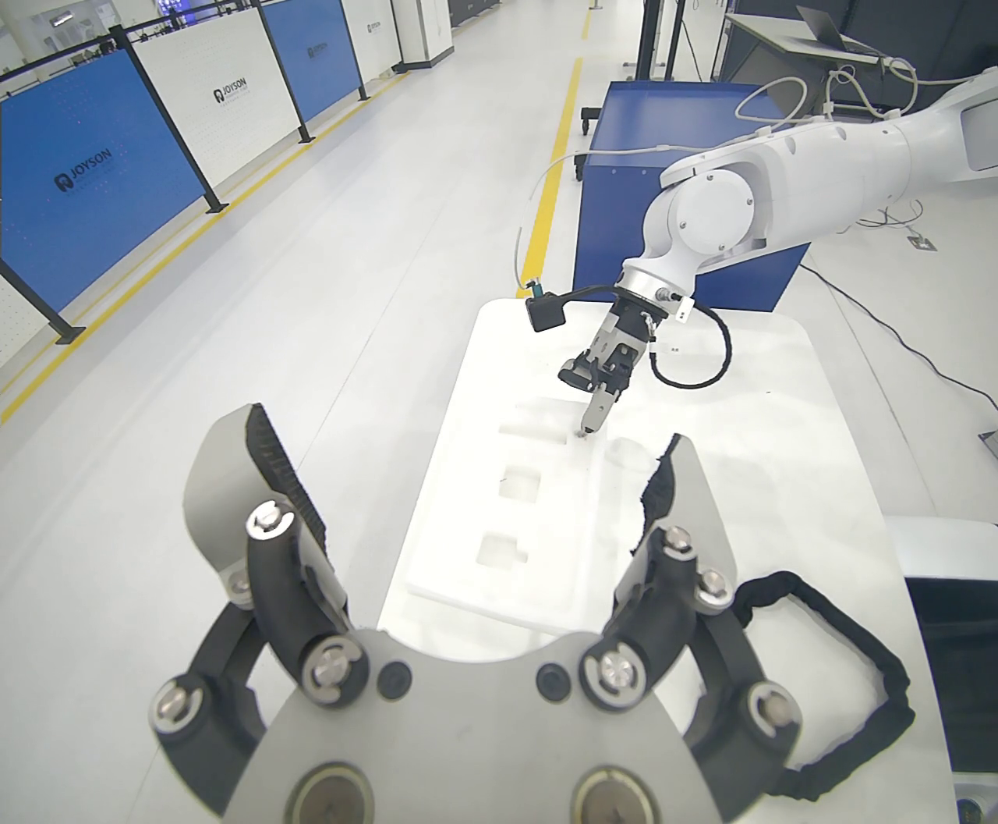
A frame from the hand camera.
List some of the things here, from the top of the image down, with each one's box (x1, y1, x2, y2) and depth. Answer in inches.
1. blue partition panel: [263, 0, 361, 120], 131.5 in
2. white partition panel: [342, 0, 402, 82], 162.7 in
3. white partition panel: [135, 10, 299, 186], 102.2 in
4. gray desk: [721, 13, 879, 114], 59.0 in
5. white foam tray: [406, 398, 607, 634], 17.4 in

